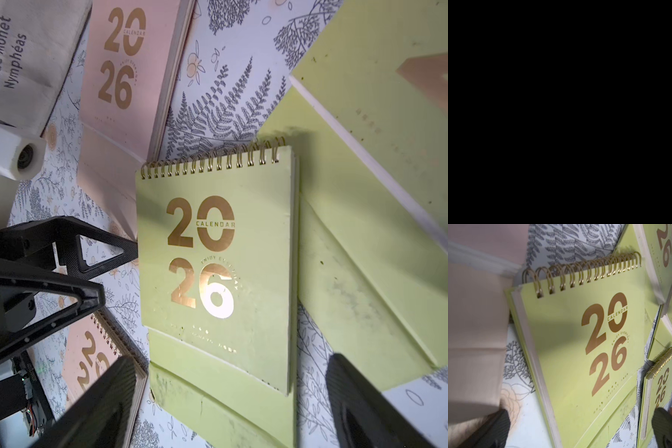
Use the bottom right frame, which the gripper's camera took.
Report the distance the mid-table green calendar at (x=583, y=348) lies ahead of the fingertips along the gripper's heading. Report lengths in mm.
41
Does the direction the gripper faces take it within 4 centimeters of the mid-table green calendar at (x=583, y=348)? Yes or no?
yes
